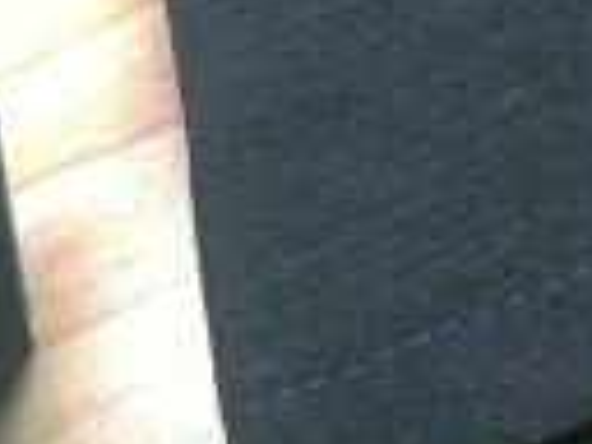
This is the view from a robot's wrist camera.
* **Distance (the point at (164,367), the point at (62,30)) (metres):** 0.046
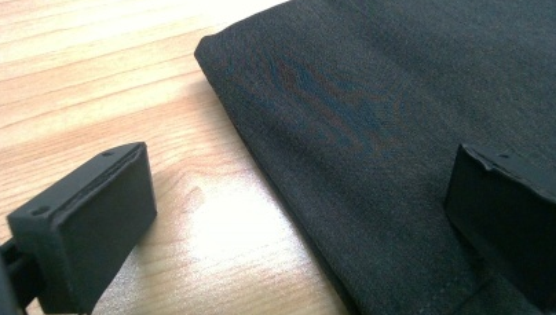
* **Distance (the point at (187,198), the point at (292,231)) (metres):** 0.037
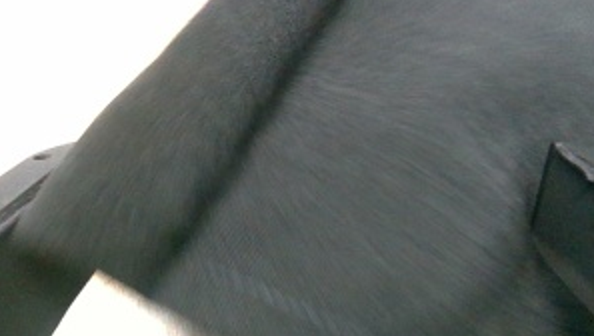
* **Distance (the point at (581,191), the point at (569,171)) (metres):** 0.005
